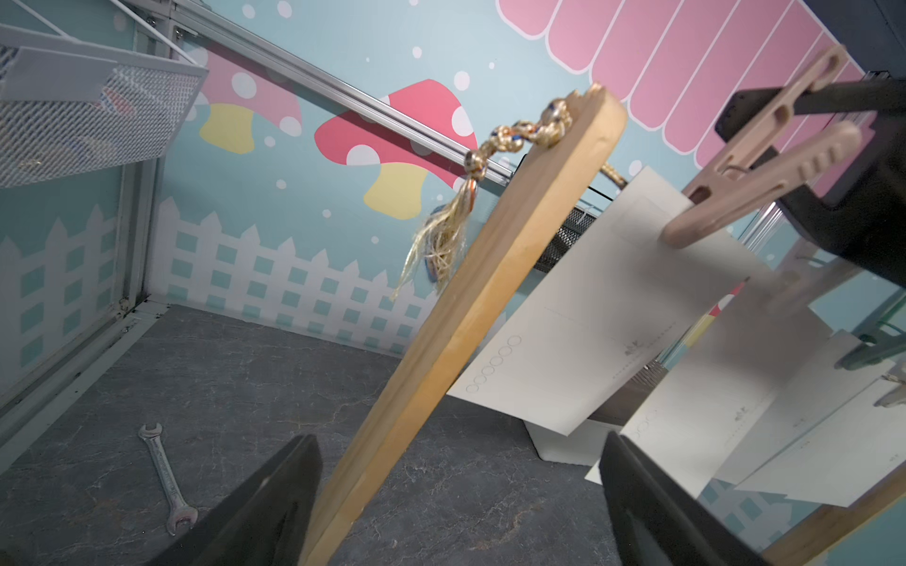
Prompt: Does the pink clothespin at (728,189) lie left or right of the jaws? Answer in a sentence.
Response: With respect to the fingers, the pink clothespin at (728,189) is located on the right.

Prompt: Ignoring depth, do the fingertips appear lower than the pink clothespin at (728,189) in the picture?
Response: Yes.

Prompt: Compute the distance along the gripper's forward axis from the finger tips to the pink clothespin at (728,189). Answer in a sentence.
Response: The gripper's remaining advance to be level with the pink clothespin at (728,189) is 0.051 m.

